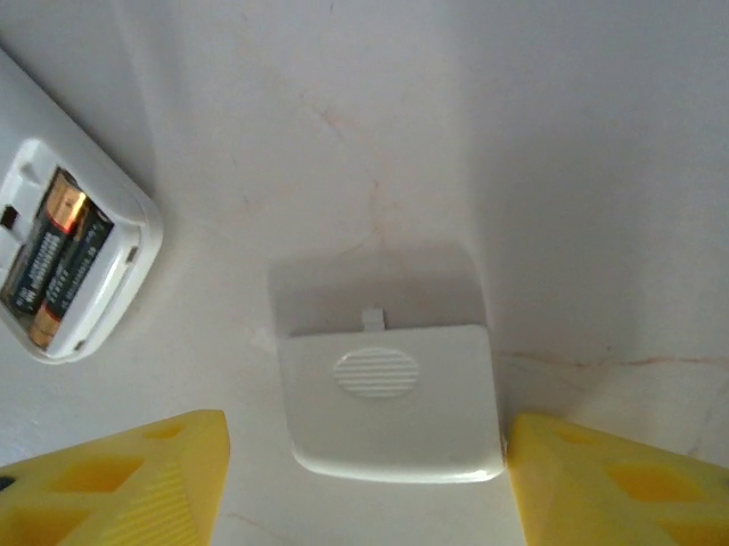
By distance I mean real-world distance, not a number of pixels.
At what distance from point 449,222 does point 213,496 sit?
0.071 meters

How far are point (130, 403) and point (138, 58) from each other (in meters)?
0.093

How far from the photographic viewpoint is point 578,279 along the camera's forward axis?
0.275 feet

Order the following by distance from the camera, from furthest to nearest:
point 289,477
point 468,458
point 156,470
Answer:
point 289,477 > point 468,458 > point 156,470

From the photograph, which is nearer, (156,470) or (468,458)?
(156,470)

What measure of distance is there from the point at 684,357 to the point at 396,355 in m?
0.054

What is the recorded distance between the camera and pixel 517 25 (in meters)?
0.080

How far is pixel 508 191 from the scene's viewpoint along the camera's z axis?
8.5 cm

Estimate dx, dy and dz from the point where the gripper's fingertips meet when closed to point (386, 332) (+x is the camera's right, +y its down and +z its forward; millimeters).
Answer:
(4, -21, 4)

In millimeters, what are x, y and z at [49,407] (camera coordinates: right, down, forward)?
(-100, 43, 141)

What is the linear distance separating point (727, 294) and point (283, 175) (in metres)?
0.088

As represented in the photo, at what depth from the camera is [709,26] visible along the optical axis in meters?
0.071

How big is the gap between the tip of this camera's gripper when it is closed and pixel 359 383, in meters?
0.011

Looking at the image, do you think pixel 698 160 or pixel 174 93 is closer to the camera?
pixel 698 160

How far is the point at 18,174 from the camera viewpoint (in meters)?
0.103

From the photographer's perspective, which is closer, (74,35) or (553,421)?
(553,421)

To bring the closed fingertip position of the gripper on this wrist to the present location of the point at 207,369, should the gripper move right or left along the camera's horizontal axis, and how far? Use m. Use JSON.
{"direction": "left", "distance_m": 0.042}

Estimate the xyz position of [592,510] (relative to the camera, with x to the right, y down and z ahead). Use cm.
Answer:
(3.2, 3.3, 6.1)

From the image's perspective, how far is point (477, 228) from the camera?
88 mm

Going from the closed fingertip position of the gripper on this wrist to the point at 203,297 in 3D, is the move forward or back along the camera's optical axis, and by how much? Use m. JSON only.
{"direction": "forward", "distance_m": 0.019}

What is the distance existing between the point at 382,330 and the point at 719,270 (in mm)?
63

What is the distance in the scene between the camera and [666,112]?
2.95 inches

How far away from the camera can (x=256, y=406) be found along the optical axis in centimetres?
11.4

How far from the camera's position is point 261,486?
0.118 m

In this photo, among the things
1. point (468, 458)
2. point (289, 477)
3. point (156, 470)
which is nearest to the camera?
point (156, 470)

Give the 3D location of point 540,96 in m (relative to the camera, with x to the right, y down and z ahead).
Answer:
(0.032, -0.032, 0.081)

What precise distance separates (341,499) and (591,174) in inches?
3.65
